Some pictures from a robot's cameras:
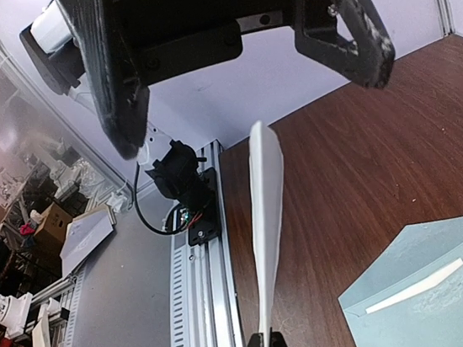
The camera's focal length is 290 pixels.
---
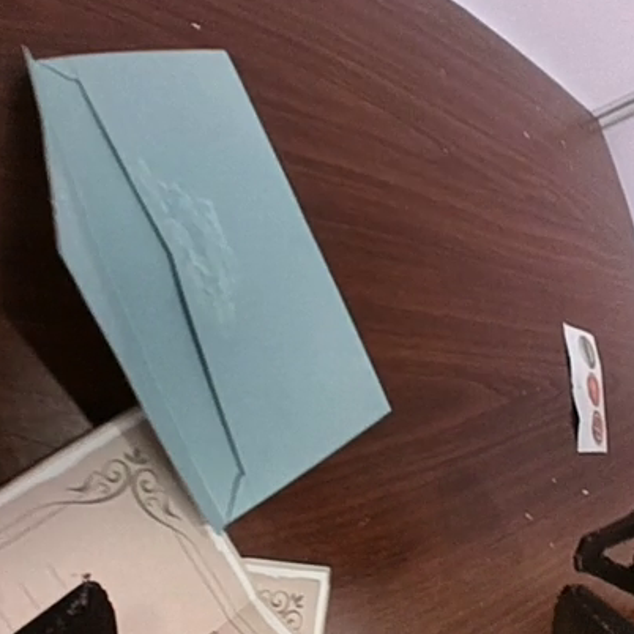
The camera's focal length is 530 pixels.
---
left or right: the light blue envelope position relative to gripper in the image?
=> left
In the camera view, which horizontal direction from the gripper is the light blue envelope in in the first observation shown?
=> right
